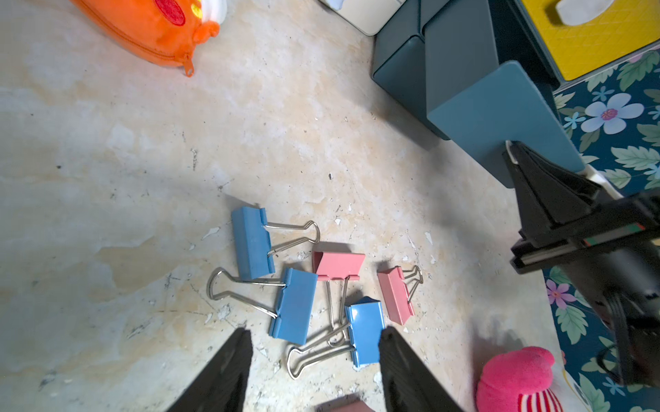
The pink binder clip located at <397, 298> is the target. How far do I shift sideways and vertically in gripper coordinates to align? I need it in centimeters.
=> You'd move 8.2 centimetres to the right and 10.1 centimetres down.
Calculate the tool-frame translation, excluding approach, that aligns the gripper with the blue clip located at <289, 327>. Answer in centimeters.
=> Aligning the claw with the blue clip located at <289, 327> in the tool frame takes 2.3 centimetres to the left and 7.1 centimetres down.
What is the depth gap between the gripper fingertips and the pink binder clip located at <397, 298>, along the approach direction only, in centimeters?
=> 11.3 centimetres.
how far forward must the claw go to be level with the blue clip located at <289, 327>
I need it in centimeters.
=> It's 5.9 centimetres.
